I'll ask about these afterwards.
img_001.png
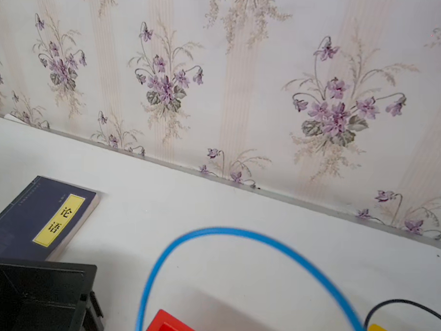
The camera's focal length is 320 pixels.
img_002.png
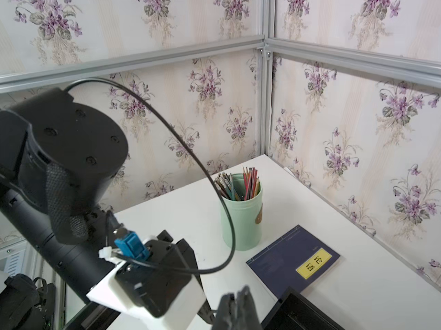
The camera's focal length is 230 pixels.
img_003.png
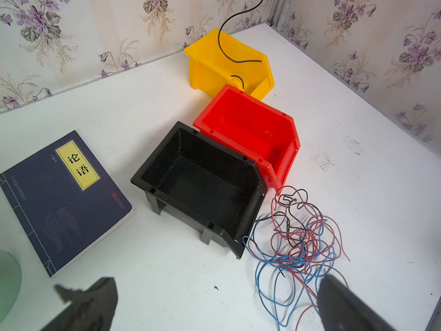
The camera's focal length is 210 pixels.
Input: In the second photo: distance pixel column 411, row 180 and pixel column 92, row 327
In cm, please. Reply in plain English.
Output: It's about 61.3 cm.
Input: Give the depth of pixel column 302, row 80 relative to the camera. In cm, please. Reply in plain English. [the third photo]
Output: It's about 57.7 cm away.
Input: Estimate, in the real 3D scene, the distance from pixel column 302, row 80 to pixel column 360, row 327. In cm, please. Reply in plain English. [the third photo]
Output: I get 59.8 cm.
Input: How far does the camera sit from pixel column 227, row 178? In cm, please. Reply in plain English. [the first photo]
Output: Depth: 55.7 cm.
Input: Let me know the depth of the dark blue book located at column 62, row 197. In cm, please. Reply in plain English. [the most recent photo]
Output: Looks like 32.3 cm.
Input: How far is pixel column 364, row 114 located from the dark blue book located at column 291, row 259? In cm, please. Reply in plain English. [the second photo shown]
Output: It comes to 37.2 cm.
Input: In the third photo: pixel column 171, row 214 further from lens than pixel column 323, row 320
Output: Yes.
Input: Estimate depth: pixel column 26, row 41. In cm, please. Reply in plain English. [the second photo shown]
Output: Estimated at 52.4 cm.
